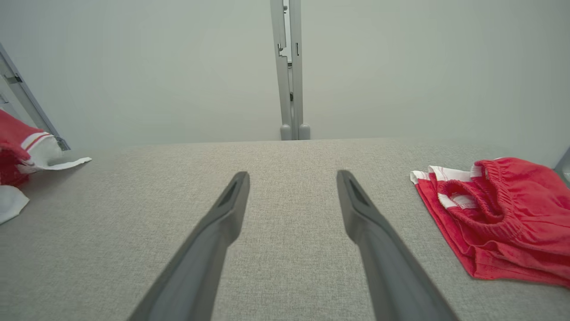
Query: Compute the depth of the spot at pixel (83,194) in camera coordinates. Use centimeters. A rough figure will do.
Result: 33 centimeters
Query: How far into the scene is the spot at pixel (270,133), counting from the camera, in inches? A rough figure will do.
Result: 33 inches
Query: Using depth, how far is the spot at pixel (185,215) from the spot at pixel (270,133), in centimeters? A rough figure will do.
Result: 58 centimeters
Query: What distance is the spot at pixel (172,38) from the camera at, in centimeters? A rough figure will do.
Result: 67 centimeters
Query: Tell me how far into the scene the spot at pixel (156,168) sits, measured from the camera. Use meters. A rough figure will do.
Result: 0.38 meters
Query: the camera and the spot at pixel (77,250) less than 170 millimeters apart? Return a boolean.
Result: false
